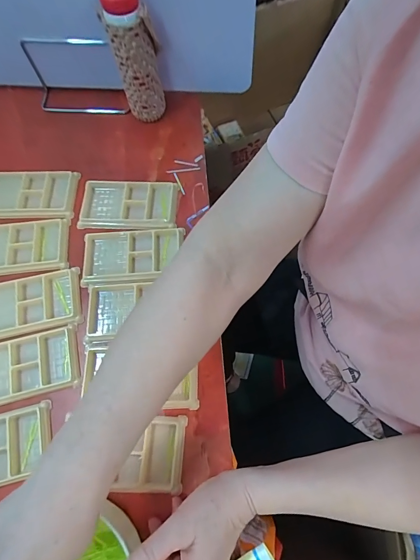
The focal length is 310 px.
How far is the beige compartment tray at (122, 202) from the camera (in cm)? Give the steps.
Endpoints: (81, 204), (177, 204)
True size ≈ 13.9 cm
Apparent size = 177 - 81 = 96 px
Depth = focal length × true size / apparent size = 310 × 13.9 / 96 = 44.9 cm
